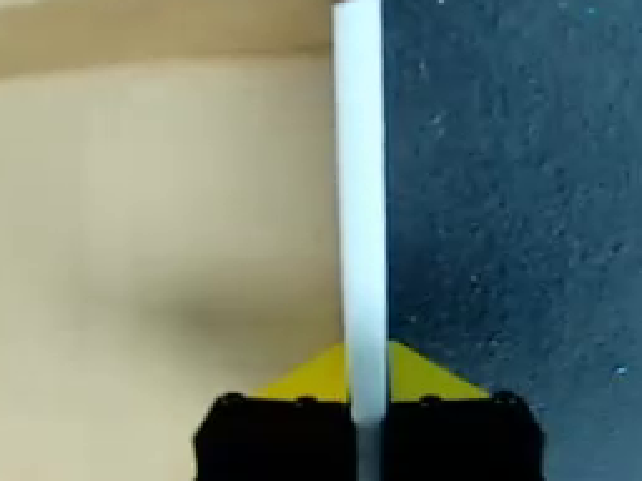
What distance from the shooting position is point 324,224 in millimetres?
109

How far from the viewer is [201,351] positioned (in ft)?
0.385

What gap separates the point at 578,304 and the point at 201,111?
0.092 meters

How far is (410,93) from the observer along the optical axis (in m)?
0.101

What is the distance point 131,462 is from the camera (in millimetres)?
130

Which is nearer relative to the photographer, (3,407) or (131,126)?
(131,126)

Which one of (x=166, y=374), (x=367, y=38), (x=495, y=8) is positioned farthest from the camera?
(x=166, y=374)

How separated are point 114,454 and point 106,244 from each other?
0.062 meters

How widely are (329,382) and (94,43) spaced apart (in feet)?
0.266

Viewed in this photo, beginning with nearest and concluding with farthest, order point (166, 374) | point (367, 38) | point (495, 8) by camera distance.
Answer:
point (367, 38), point (495, 8), point (166, 374)

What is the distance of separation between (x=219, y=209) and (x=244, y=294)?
0.77 inches

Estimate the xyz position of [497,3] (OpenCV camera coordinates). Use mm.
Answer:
(36, -48, 95)

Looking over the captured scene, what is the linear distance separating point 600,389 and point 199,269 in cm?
9.9

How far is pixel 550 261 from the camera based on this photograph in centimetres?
10.7

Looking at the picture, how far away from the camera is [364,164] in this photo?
0.212ft

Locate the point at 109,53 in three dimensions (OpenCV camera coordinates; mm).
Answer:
(-46, -38, 100)

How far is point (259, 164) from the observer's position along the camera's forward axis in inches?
4.13

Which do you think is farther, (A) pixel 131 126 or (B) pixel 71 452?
(B) pixel 71 452

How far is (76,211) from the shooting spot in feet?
0.367

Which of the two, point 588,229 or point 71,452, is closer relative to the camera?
point 588,229

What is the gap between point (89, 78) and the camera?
0.343 ft

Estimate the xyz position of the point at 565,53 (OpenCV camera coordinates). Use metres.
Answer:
(0.051, -0.038, 0.096)

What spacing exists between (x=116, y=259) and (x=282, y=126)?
0.160 feet
